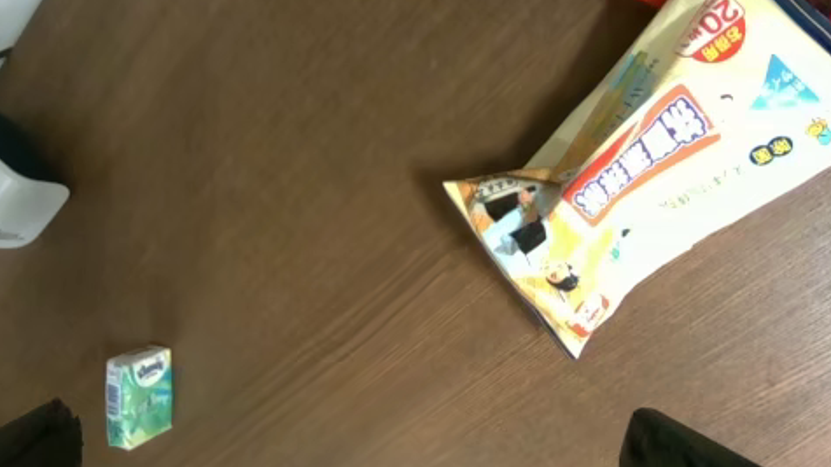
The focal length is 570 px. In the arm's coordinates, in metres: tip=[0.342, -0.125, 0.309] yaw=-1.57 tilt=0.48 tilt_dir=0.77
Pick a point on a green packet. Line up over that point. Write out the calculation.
Green packet: pixel (137, 387)
Going straight down, the gripper lands at: (501, 250)
Error right in the image ~ -0.288 m
Error up in the image ~ -0.132 m
Image right, in the arm's axes = (cos(yaw), sin(yaw)) = (cos(-1.57), sin(-1.57)) = (0.001, -1.000)
Image up, in the arm's axes = (-sin(yaw), cos(yaw)) = (1.000, 0.001)
Move = error right * image right + error up * image up = -0.288 * (0.001, -1.000) + (-0.132) * (1.000, 0.001) = (-0.132, 0.288) m
New position = tip + move = (0.342, -0.125) + (-0.132, 0.288) = (0.210, 0.163) m
Distance to move = sqrt((-0.132)**2 + 0.288**2) = 0.317 m
Lined up before the move (within 0.02 m)? 0.317 >= 0.02, so no
